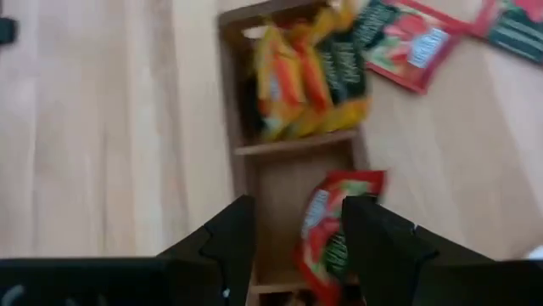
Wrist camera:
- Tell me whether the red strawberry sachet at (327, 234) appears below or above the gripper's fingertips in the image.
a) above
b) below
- b
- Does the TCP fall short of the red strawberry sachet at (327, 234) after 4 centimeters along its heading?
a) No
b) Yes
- a
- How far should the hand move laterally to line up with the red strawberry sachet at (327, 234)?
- 0.017 meters to the right
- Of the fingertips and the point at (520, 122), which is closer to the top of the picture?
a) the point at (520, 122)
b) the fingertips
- a
